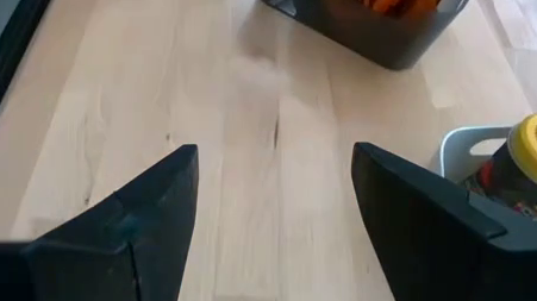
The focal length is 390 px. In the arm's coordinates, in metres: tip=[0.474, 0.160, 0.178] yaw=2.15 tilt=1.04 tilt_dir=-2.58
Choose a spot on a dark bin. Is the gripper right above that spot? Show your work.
Dark bin: pixel (392, 39)
Where the gripper would land: (241, 300)
Error right in the picture ~ 0.135 m
Error up in the picture ~ 0.204 m
Picture right, in the arm's axes = (cos(yaw), sin(yaw)) = (cos(2.15), sin(2.15)) = (-0.547, 0.837)
Picture up, in the arm's axes = (-sin(yaw), cos(yaw)) = (-0.837, -0.547)
Move = error right * picture right + error up * picture up = 0.135 * (-0.547, 0.837) + 0.204 * (-0.837, -0.547) = (-0.245, 0.001) m
Goal = tip + move = (0.474, 0.160) + (-0.245, 0.001) = (0.229, 0.161) m
Length of the move = sqrt((-0.245)**2 + 0.001**2) = 0.245 m
Lined up (within 0.02 m)? 0.245 >= 0.02, so no
